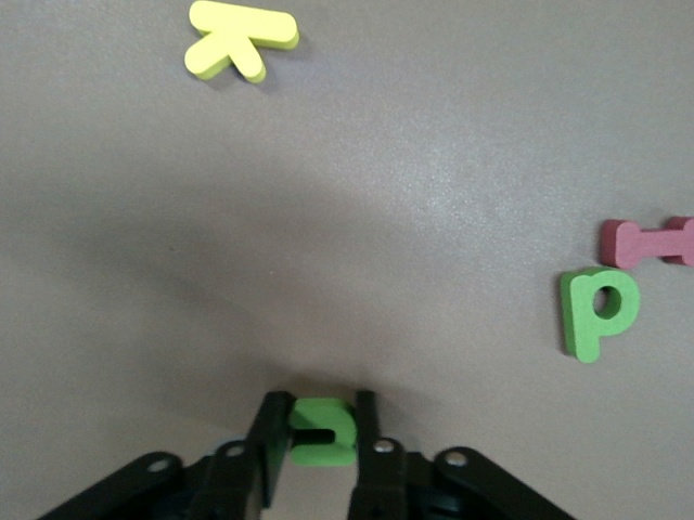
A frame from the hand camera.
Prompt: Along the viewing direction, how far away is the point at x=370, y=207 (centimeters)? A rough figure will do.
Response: The depth is 15 cm.

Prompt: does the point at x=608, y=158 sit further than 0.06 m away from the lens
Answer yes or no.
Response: Yes.

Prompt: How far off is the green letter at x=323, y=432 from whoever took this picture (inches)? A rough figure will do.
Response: Maybe 6 in.

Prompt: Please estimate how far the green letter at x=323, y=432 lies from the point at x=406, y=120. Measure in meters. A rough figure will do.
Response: Roughly 0.11 m in a straight line.

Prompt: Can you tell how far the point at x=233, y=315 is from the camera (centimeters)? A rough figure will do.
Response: I'd estimate 15 cm.

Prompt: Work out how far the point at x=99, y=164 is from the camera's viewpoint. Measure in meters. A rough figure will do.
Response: Close to 0.14 m.

